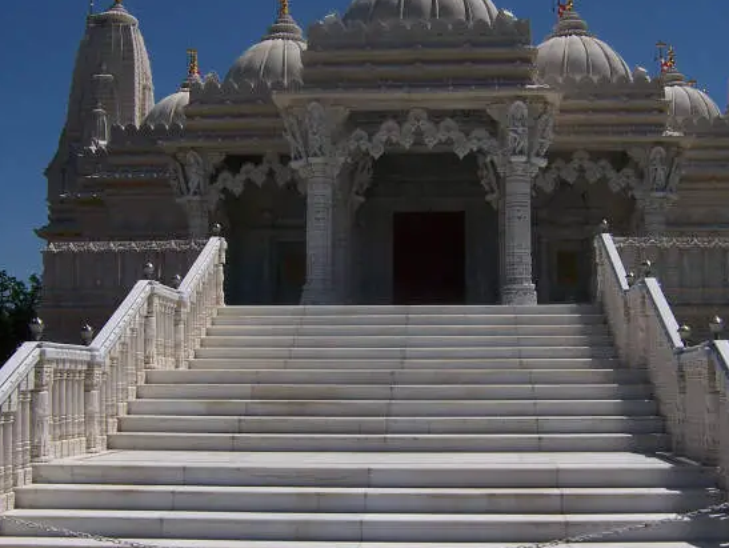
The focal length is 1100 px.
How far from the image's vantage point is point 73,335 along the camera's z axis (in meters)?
20.4

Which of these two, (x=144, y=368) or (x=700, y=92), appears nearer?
(x=144, y=368)

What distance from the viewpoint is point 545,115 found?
21.0 meters

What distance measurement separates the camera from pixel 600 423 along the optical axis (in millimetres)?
12917

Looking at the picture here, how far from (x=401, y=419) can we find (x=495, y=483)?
8.00ft

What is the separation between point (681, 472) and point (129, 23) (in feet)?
93.6

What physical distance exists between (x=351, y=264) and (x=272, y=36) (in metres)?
9.11

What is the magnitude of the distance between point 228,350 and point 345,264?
680 cm

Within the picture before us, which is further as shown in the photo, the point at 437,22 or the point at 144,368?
the point at 437,22

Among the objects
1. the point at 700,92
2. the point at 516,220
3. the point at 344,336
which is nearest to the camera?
the point at 344,336

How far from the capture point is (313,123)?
21.1 m

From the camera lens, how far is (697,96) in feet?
108

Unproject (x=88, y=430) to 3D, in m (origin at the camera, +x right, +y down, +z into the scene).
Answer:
(-3.14, 1.77, 12.64)

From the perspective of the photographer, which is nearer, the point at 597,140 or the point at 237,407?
the point at 237,407

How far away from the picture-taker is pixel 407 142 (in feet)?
69.4

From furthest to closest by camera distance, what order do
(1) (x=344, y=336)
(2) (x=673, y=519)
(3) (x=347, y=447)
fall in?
(1) (x=344, y=336), (3) (x=347, y=447), (2) (x=673, y=519)

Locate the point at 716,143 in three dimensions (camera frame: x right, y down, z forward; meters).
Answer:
(8.42, -3.13, 26.20)

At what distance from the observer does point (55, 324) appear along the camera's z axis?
66.2 ft

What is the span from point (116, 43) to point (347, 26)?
46.2 ft

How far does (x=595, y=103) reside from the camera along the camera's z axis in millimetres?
23520

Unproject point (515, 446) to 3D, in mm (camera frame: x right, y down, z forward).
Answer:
(1728, 1972, 12629)

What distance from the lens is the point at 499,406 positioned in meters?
13.5

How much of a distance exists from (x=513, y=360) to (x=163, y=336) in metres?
4.80
